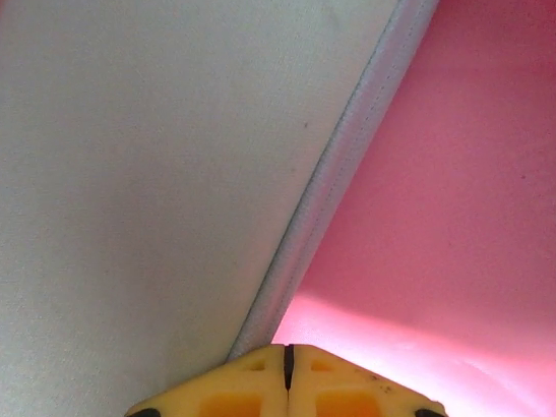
Which one is deeper in the image, the surface at (53, 75) or the surface at (420, 168)?

surface at (420, 168)

Camera-to-grey-white piped panel at (145, 170) range? (in centimeters) Digits only.

7.3

Report the point-to-point distance between the surface at (256, 212) and the grey-white piped panel at (145, 170). (in centimeters) Digits only.

2.2

